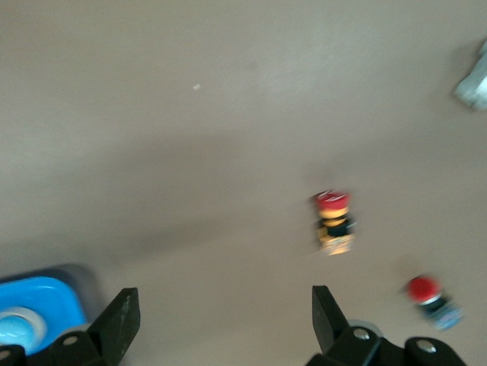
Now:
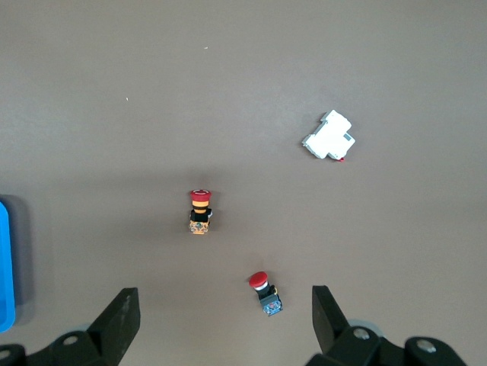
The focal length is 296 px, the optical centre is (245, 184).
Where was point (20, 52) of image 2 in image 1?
[22, 56]
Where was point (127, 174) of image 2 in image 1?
[220, 195]
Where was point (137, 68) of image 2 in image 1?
[202, 36]
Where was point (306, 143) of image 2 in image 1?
[475, 89]
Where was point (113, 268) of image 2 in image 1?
[227, 321]
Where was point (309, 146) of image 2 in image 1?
[482, 91]
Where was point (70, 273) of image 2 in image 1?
[171, 341]
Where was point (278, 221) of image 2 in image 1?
[433, 207]
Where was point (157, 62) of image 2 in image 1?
[230, 20]
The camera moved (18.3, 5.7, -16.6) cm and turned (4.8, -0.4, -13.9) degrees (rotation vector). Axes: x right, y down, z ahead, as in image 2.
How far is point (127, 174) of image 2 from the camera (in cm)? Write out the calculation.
Same point in image 1: (220, 195)
Lens distortion: small
With the camera's turn undone = (220, 195) rotated by (-4.8, 0.4, 13.9) degrees = (217, 214)
Disparity in x = 217 - 127 = 90 px
Pixels from centre = 217 - 245 = -28 px
Depth = (focal length · move right - pixels from centre · move ahead) / disparity = (296 · 18.3 - (-28) · (-16.6)) / 90 = (5416.8 - 464.8) / 90 = 4952 / 90 = 55.0 cm
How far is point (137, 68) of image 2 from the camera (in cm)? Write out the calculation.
Same point in image 1: (202, 36)
Lens distortion: small
With the camera's turn undone = (202, 36) rotated by (-4.8, 0.4, 13.9) degrees = (238, 60)
Disparity in x = 238 - 137 = 101 px
Pixels from centre = 238 - 245 = -7 px
Depth = (focal length · move right - pixels from centre · move ahead) / disparity = (296 · 18.3 - (-7) · (-16.6)) / 101 = (5416.8 - 116.2) / 101 = 5300.6 / 101 = 52.5 cm
